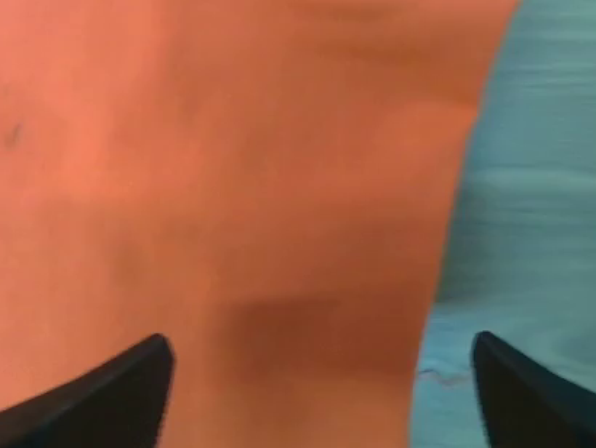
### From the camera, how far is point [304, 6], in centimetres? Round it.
roughly 18 cm

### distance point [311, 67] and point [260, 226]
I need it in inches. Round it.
roughly 2 in

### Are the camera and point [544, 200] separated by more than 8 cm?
yes

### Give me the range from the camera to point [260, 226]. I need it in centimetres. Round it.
roughly 19 cm

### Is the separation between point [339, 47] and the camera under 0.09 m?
no

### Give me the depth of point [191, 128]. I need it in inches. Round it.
roughly 8 in

